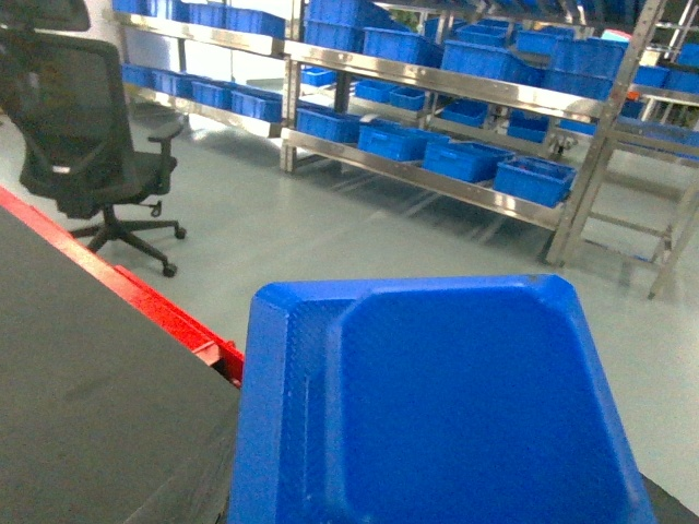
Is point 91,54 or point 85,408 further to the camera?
point 91,54

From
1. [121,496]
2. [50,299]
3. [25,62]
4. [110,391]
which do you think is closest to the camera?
[121,496]

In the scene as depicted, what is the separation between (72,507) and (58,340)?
21.7 centimetres

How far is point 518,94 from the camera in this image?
216.4 centimetres

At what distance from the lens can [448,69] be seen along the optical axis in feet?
7.771

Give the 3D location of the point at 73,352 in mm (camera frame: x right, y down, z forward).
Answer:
(-307, 86, 474)

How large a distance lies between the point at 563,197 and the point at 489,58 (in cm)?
83.8

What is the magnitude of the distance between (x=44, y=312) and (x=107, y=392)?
6.76 inches

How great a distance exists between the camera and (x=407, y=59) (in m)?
2.416

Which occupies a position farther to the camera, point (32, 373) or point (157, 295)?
point (157, 295)

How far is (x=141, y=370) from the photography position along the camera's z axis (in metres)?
0.463

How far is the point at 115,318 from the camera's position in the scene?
53.0cm

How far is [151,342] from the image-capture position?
1.642 ft

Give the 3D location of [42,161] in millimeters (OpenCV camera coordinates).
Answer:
(-1159, -411, 1609)

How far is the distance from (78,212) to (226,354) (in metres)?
1.540

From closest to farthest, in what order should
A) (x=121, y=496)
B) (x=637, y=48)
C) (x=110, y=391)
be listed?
1. (x=121, y=496)
2. (x=110, y=391)
3. (x=637, y=48)

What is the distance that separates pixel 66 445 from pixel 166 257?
173.4 centimetres

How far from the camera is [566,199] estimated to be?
2523 millimetres

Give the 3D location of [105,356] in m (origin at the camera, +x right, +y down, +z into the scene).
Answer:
(-0.273, 0.091, 0.474)

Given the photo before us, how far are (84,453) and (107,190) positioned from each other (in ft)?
5.279

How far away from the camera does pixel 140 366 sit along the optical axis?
46.8cm

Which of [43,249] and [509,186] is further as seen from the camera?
[509,186]

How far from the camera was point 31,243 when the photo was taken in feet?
2.147
